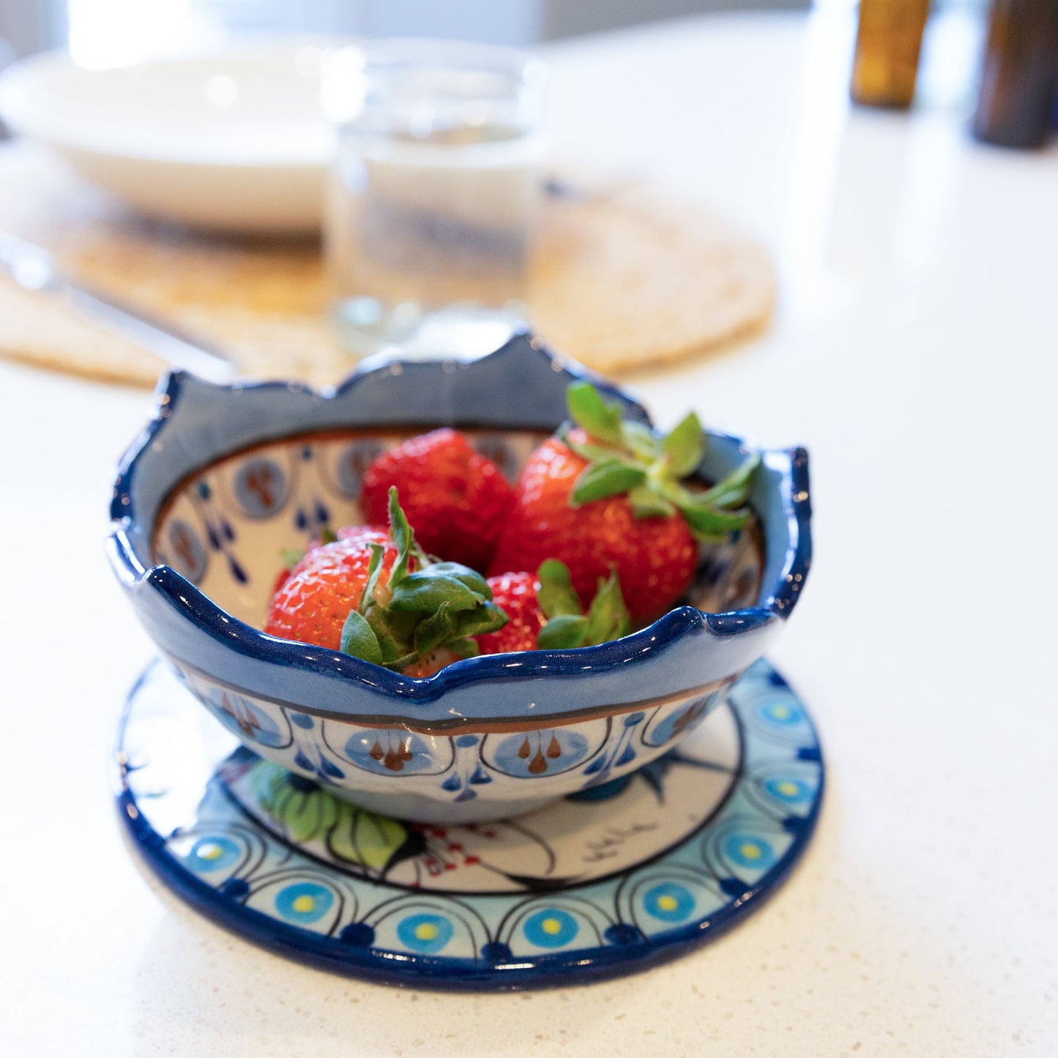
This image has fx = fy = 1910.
Guess how far the clear drinking glass @ (430, 192) is from the lens. In inches, please. 26.1 inches
Please tell me how long the ceramic berry bowl @ (473, 703) is. In inches, please. 5.1 inches
Could a parallel gripper set to 3 inches close around the red strawberry @ (619, 506)? yes
From this photo, how wide is the clear drinking glass @ (430, 192) (inches)? 2.9 inches
How much distance lies between the decorative ceramic plate @ (476, 873) and the red strawberry @ (619, 506), point to point (inches)? 3.5 inches
Guess the length of the clear drinking glass @ (430, 192). In inches, please. 4.3 inches
How far is it from the ceramic berry bowl @ (473, 703) over to the clear drinking glass @ (430, 192) (inches)? 13.7 inches
